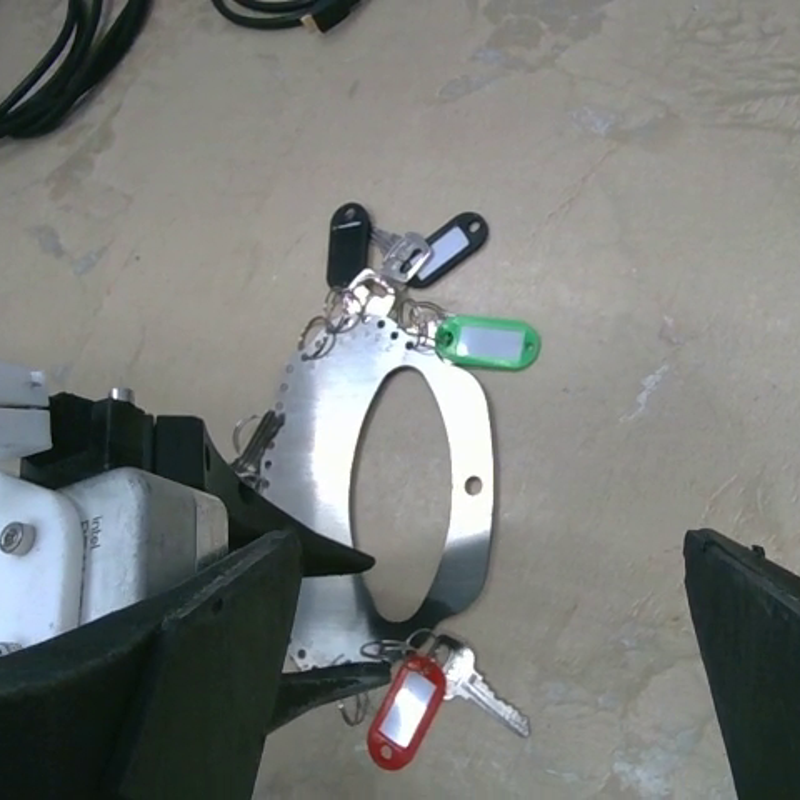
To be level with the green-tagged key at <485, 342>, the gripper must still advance 17 centimeters.
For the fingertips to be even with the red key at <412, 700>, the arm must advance 4 centimeters.
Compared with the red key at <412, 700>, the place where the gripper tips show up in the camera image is higher.
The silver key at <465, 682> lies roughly 17 centimeters from the fingertips.
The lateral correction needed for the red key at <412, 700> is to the left.
